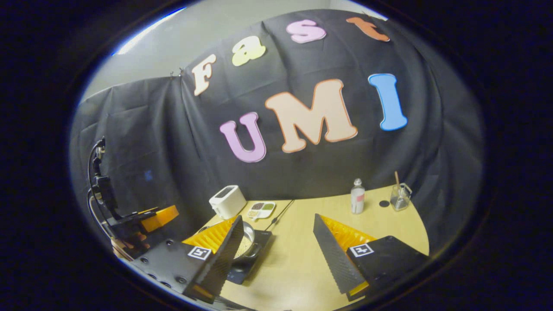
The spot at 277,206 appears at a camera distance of 0.791 m.
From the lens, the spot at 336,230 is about 0.099 m away.
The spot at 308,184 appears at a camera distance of 0.748 m.
